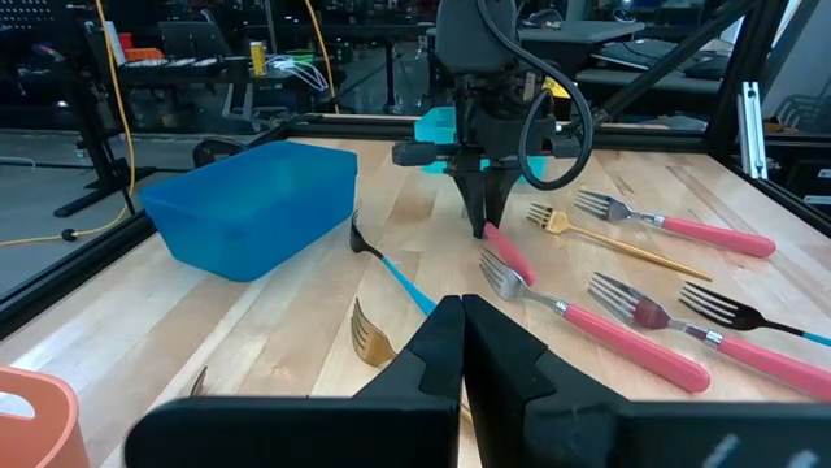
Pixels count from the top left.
Where the gold fork seen at x=552, y=220 is the reference, is the teal handle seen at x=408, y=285 right or left of it in the photo? Left.
To get the teal handle over to the red-handled fork seen at x=604, y=207, would it have to go right or left in the image? Right.
Is 10cm forward too far, in the sense that the gripper's fingertips would go past the teal handle? No.
Relative to where the teal handle is in the frame, is the red-handled fork seen at x=604, y=207 up or down? Up.
